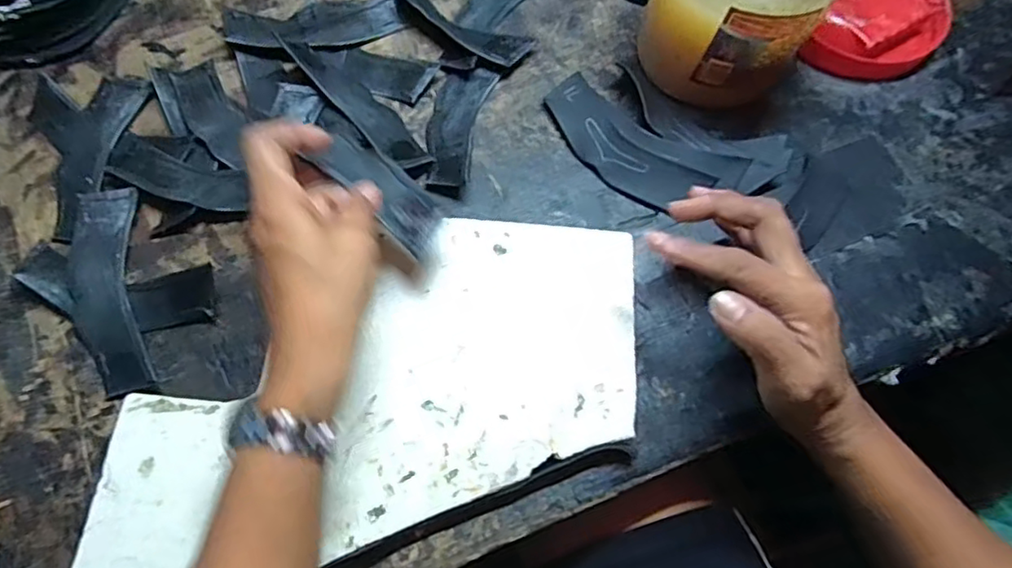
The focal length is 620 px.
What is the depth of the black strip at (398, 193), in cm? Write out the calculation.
Edge pixels: (330, 139), (436, 250)
Actual size ≈ 9.0 cm
Apparent size = sqrt((436 - 330)^2 + (250 - 139)^2) = 153 px
Distance from the camera = focal length * actual size / apparent size = 620 * 9.0 / 153 = 36.5 cm
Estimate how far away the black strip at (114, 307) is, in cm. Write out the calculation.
Edge pixels: (98, 192), (118, 397)
Actual size ≈ 13.6 cm
Apparent size = sqrt((118 - 98)^2 + (397 - 192)^2) = 206 px
Distance from the camera = focal length * actual size / apparent size = 620 * 13.6 / 206 = 40.9 cm
